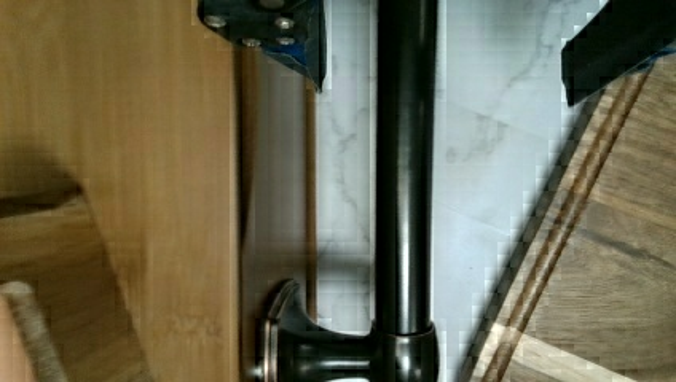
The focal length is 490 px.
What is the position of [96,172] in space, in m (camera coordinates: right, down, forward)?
(-0.072, -0.004, 0.142)

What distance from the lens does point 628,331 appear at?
23.8cm

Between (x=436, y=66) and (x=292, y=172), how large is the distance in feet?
0.251

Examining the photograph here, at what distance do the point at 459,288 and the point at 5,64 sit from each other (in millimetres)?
218

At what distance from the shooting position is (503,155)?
0.822ft

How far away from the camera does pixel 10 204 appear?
0.120m

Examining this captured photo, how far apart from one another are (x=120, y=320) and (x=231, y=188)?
0.050m

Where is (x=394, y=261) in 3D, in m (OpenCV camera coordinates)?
(0.018, 0.028, 0.180)

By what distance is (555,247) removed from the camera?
0.781 ft

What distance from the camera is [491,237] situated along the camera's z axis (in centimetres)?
25.5

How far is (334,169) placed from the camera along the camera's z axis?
0.261 m

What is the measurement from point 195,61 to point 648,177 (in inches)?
8.17

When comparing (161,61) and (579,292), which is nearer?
(161,61)

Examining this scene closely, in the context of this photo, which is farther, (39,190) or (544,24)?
(544,24)

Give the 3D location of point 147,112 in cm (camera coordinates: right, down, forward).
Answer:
(-5.6, -2.1, 13.8)

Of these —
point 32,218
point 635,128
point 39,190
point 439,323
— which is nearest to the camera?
point 32,218

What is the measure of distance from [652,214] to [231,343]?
201mm

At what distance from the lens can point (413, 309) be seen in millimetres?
181

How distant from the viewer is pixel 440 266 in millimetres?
261

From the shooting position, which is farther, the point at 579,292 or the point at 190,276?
the point at 579,292

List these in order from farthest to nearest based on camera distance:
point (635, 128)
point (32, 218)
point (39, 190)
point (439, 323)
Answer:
point (439, 323), point (635, 128), point (39, 190), point (32, 218)

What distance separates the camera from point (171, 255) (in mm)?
142

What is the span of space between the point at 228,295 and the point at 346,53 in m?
0.155
